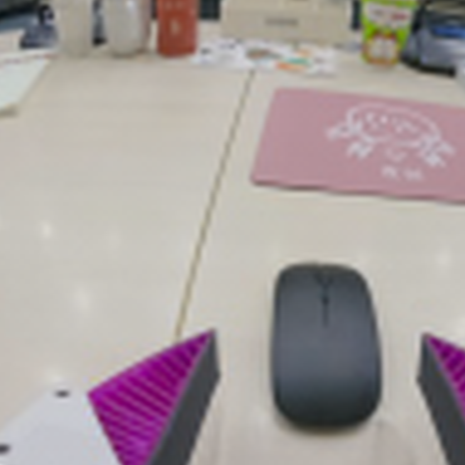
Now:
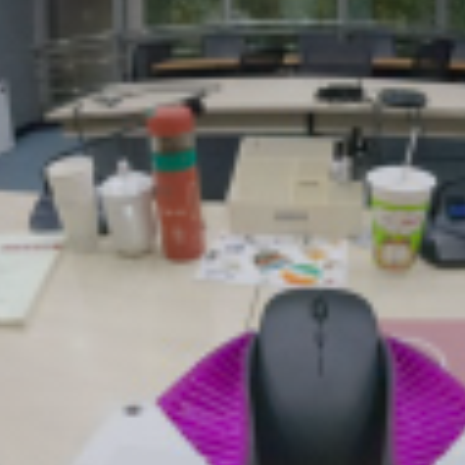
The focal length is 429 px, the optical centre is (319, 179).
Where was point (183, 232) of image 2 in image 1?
[180, 25]
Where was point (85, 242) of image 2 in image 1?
[79, 46]
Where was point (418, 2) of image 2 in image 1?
out of view
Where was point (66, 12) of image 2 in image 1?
out of view
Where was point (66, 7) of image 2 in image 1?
out of view
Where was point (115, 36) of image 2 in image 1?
out of view
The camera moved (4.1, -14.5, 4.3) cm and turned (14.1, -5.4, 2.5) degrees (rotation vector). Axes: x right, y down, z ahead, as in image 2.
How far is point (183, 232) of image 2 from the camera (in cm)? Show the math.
In image 1: (180, 25)
Lens distortion: too large to triangulate
Estimated depth: about 59.8 cm
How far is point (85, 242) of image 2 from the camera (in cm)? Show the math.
In image 1: (79, 46)
Lens distortion: too large to triangulate
Estimated depth: about 61.9 cm
